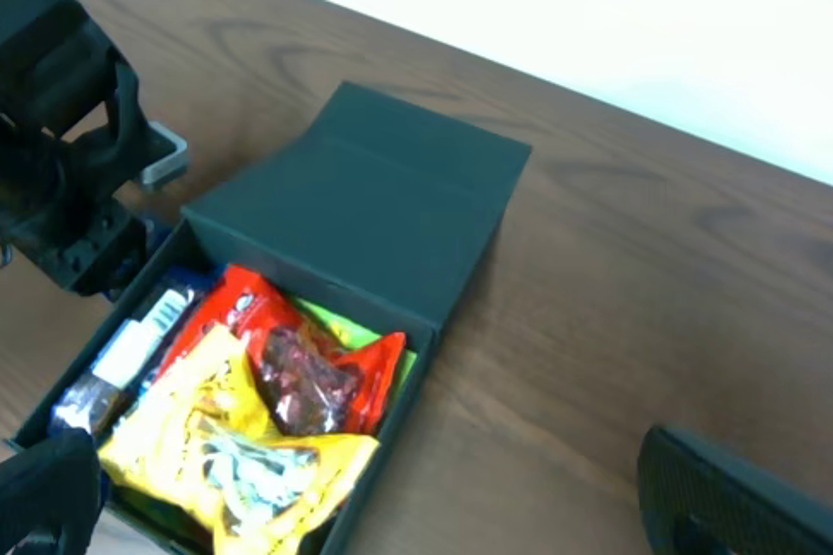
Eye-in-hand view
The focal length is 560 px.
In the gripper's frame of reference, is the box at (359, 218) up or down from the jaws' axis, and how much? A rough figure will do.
8 centimetres down
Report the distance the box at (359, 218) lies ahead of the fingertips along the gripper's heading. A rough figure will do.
34 centimetres
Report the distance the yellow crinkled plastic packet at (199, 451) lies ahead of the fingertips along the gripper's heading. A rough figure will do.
18 centimetres
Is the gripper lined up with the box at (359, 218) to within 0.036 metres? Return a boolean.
False
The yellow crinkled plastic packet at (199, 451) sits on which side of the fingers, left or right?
Left
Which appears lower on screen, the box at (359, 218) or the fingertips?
The fingertips
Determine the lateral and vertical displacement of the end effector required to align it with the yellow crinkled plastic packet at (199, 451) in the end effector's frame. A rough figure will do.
10 centimetres to the left, 16 centimetres down
